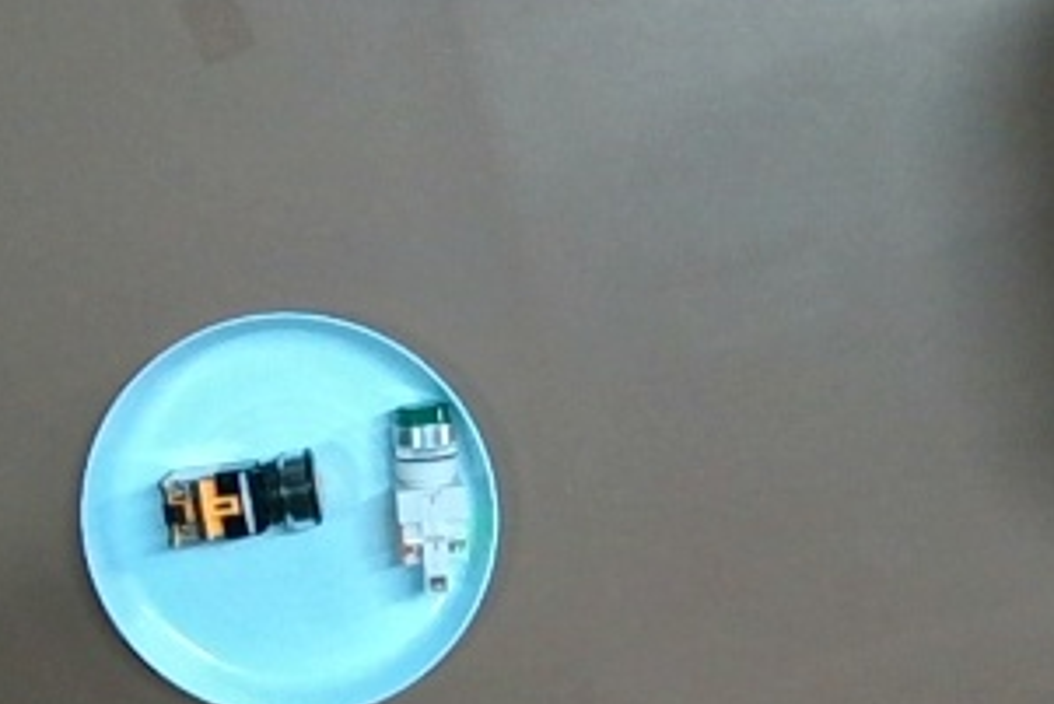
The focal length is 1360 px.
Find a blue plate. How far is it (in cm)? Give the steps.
Pixel: (299, 653)
Edge pixels: (141, 369), (436, 664)
Size in the image = sqrt((436 - 141)**2 + (664 - 369)**2) = 417 px
Physical size ~ 18.5 cm
Distance = focal length * physical size / size in the image = 1360 * 18.5 / 417 = 60.3 cm
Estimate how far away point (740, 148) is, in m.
0.576
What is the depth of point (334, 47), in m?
0.567
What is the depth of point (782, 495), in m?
0.609
